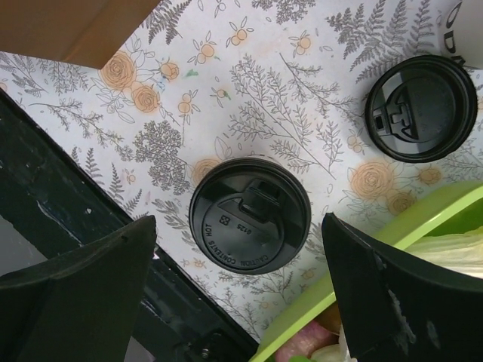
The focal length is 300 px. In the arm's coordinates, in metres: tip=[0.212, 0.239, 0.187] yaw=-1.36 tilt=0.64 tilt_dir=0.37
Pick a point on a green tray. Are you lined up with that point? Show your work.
Green tray: pixel (451, 210)
Where the gripper would land if lowered vertically: (249, 193)
Gap right in the image ≈ 0.153 m
Gap up in the image ≈ -0.020 m
Image right, in the arm's axes = (cos(yaw), sin(yaw)) = (cos(-1.36), sin(-1.36)) = (0.209, -0.978)
Image up, in the arm's axes = (-sin(yaw), cos(yaw)) = (0.978, 0.209)
Move = gap right · image right + gap up · image up = 0.153 · (0.209, -0.978) + (-0.020) · (0.978, 0.209) = (0.012, -0.154) m
Target = tip + move = (0.212, 0.239) + (0.012, -0.154) = (0.224, 0.085) m
Length of the move = √(0.012² + (-0.154)²) = 0.154 m
Lined up (within 0.02 m)? 0.154 ≥ 0.02, so no
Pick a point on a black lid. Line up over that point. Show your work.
Black lid: pixel (421, 107)
Where the gripper would land if lowered vertically: (249, 193)
Gap right in the image ≈ 0.146 m
Gap up in the image ≈ 0.060 m
Image right, in the arm's axes = (cos(yaw), sin(yaw)) = (cos(-1.36), sin(-1.36)) = (0.209, -0.978)
Image up, in the arm's axes = (-sin(yaw), cos(yaw)) = (0.978, 0.209)
Move = gap right · image right + gap up · image up = 0.146 · (0.209, -0.978) + 0.060 · (0.978, 0.209) = (0.089, -0.130) m
Target = tip + move = (0.212, 0.239) + (0.089, -0.130) = (0.301, 0.109) m
Length of the move = √(0.089² + (-0.130)²) = 0.158 m
Lined up before moving (within 0.02 m)? 0.158 ≥ 0.02, so no
